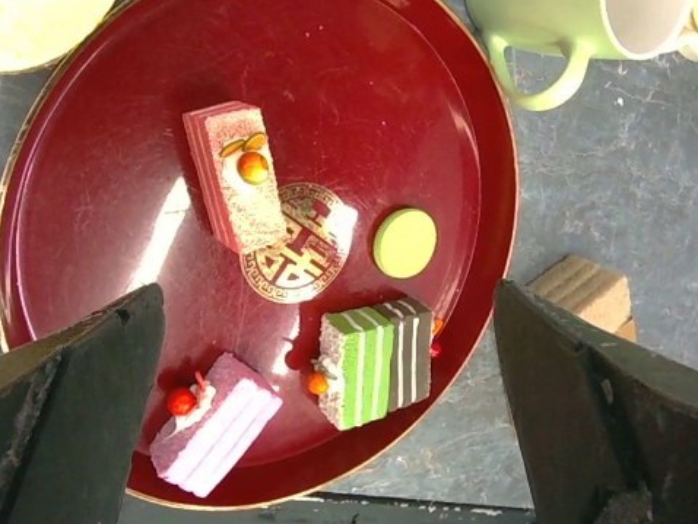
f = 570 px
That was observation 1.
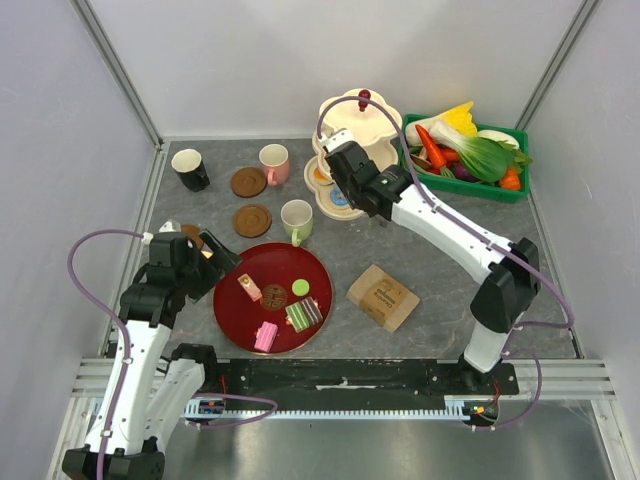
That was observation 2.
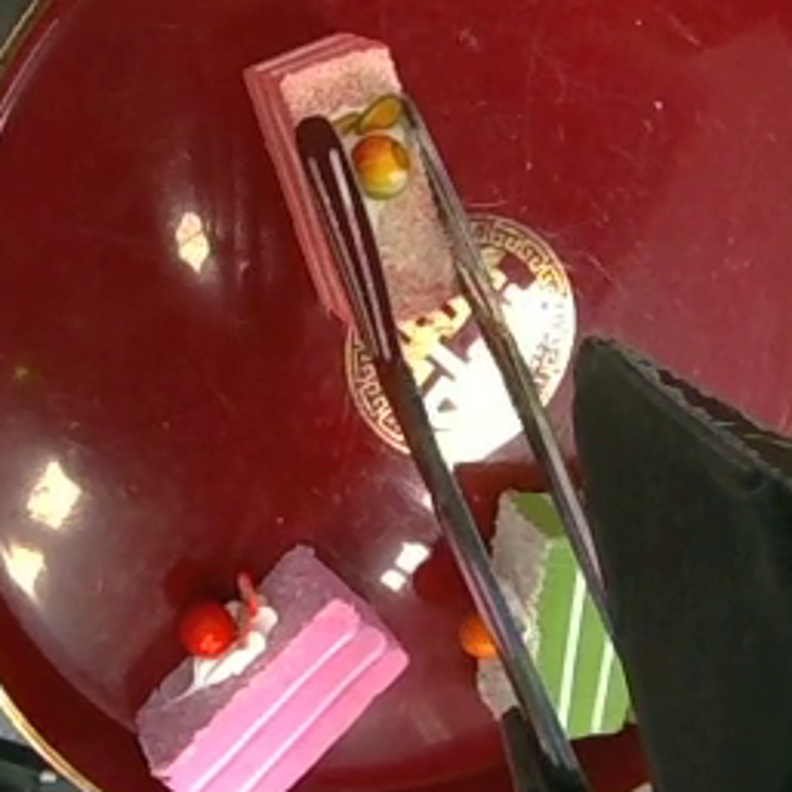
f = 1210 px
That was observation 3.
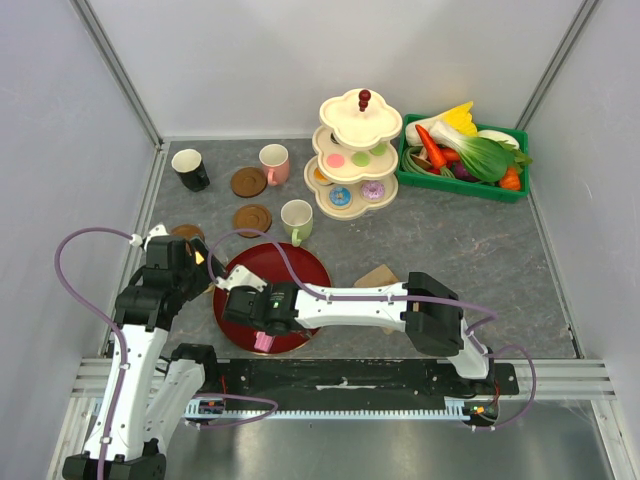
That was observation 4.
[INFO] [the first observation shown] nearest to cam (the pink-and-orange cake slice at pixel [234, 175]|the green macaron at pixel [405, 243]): pink-and-orange cake slice
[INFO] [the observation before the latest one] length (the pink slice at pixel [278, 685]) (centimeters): 7
